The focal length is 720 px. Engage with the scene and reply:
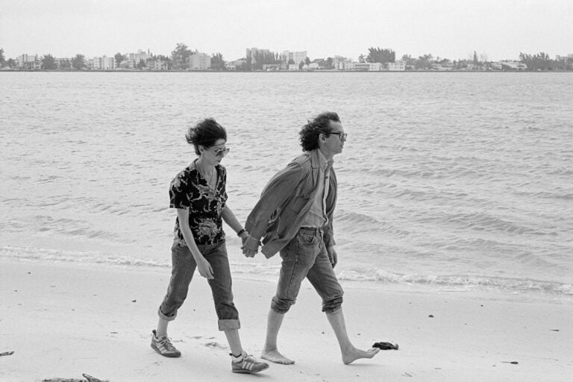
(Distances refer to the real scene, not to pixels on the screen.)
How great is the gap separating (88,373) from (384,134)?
93.2ft

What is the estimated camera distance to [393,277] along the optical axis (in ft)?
27.3

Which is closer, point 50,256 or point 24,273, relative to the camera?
point 24,273

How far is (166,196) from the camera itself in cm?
1477

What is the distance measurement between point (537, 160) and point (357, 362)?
19.0m

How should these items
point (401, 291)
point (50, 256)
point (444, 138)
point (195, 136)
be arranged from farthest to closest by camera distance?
point (444, 138), point (50, 256), point (401, 291), point (195, 136)

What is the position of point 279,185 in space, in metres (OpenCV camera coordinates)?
(-0.04, -0.03, 4.41)

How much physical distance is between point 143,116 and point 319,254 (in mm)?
41893

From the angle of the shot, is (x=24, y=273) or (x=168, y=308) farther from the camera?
(x=24, y=273)

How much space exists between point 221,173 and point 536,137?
2699 cm

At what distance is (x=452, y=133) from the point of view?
3206 cm

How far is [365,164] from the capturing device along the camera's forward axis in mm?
21266

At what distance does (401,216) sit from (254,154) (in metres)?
12.0

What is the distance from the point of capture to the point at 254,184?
680 inches

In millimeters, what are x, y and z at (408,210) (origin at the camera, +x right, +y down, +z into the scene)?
(2339, 365, 13852)

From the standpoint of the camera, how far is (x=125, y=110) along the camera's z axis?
51938 mm

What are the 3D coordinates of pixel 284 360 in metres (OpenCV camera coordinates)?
(-0.01, 1.09, 4.64)

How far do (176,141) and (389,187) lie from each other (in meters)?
14.8

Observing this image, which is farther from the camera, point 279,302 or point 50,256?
point 50,256

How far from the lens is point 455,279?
27.2ft

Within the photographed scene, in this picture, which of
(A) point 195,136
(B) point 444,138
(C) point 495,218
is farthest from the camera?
(B) point 444,138

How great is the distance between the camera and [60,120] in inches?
1564

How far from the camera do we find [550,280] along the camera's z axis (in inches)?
336
